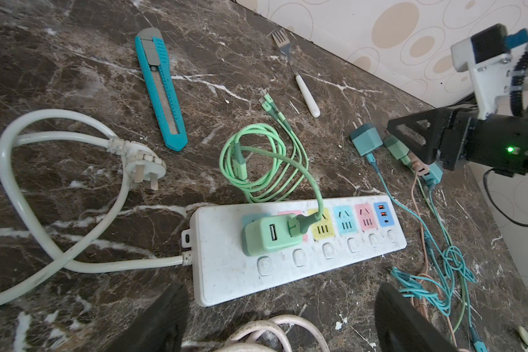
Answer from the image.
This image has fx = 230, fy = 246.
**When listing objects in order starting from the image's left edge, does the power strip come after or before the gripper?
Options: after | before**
after

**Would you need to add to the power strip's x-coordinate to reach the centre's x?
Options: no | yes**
no

